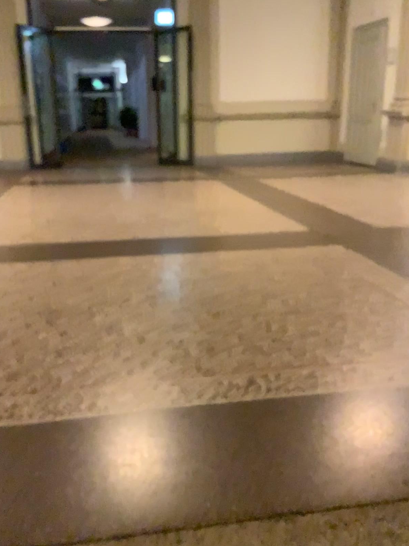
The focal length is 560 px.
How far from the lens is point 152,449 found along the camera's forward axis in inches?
60.7

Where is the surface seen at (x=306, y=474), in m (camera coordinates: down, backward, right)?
(0.52, -1.43, 0.26)

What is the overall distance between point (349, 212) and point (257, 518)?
3.81 metres

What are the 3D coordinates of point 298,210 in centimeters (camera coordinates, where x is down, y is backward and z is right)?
(-55, -494, 83)

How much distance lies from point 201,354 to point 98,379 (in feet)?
1.37

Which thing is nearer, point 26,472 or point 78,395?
point 26,472

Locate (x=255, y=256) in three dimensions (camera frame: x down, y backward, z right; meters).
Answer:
(-0.10, -3.54, 0.32)

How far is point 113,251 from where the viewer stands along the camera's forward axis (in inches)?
145

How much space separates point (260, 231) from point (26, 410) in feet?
9.08

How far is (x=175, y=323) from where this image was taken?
246cm

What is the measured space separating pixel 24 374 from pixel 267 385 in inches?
34.6

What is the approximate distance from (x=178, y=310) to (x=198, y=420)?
98 centimetres

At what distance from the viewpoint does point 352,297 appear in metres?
2.76

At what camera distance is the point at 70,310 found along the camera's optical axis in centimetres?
264

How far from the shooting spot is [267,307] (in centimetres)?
263

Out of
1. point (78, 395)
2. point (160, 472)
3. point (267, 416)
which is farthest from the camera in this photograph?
point (78, 395)

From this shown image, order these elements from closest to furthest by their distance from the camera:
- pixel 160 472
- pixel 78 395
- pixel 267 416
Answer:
pixel 160 472 → pixel 267 416 → pixel 78 395

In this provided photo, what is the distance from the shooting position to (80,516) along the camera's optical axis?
128 cm

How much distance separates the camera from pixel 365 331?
2354mm

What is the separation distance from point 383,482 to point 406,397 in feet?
1.56

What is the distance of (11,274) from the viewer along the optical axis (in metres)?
3.23
